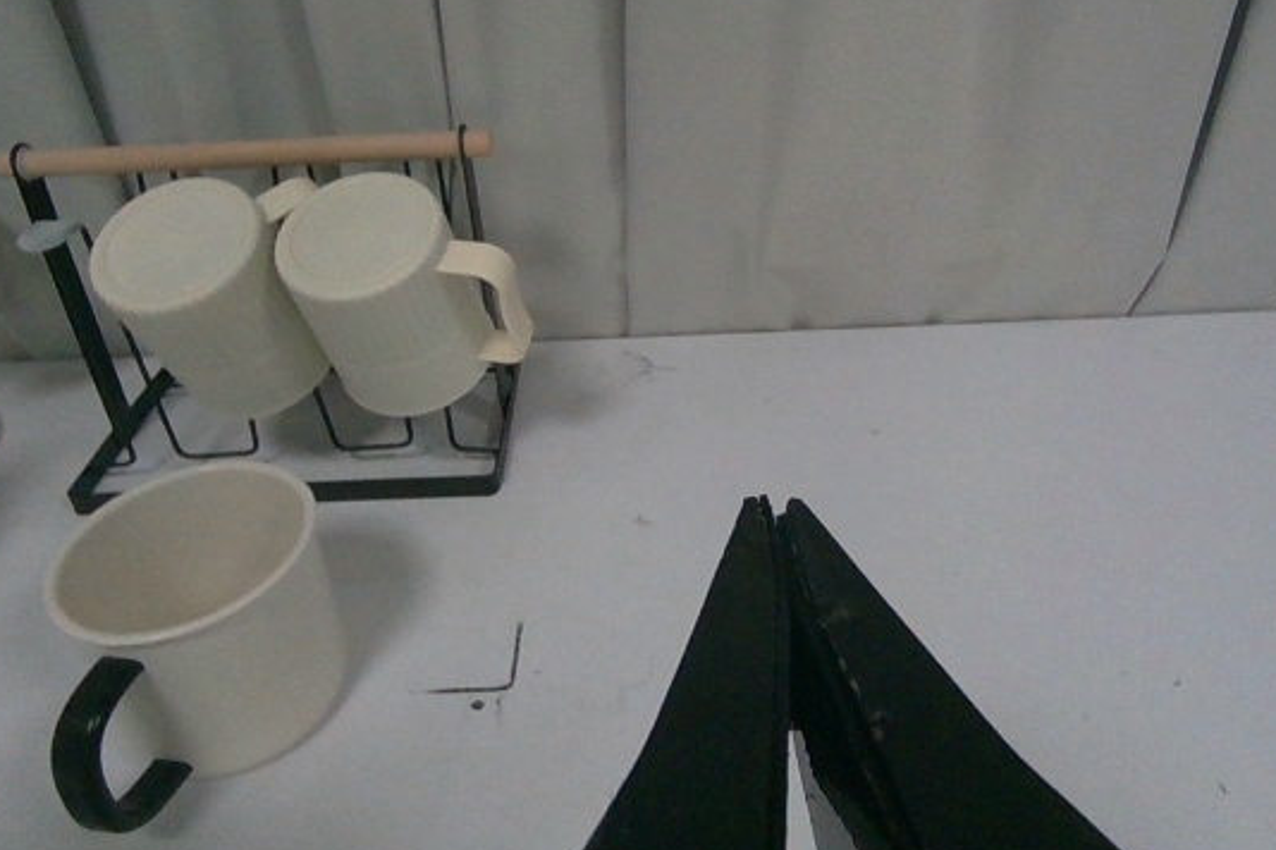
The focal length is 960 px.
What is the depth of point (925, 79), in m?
0.514
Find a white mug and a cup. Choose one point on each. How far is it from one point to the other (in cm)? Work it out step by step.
White mug: pixel (182, 266), depth: about 40.4 cm
Cup: pixel (192, 579), depth: about 39.4 cm
Gap in the image plane: about 13.1 cm
Depth gap = 40.4 - 39.4 = 1.0 cm
Straight-line distance = sqrt(gap in the image plane^2 + depth gap^2) = sqrt(13.1^2 + 1.0^2) = 13.1 cm
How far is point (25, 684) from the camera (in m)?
0.403
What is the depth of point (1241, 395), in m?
0.567
